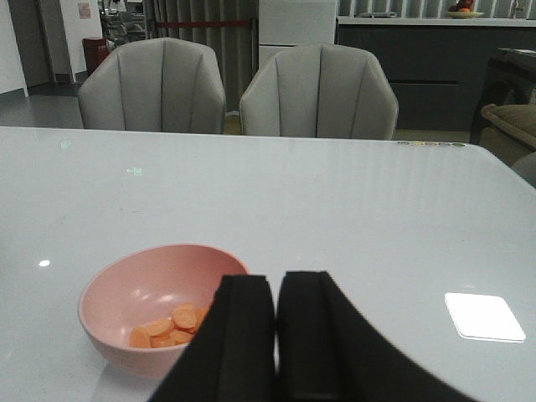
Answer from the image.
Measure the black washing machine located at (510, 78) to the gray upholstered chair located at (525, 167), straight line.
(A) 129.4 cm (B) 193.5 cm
A
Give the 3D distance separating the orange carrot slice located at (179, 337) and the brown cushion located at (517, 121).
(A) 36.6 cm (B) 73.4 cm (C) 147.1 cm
C
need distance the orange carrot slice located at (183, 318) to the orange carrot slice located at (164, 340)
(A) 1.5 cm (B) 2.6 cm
B
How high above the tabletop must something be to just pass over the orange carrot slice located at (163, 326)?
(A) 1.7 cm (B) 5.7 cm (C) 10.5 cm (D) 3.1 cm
A
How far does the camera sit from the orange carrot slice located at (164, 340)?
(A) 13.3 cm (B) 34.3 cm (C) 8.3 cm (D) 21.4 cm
B
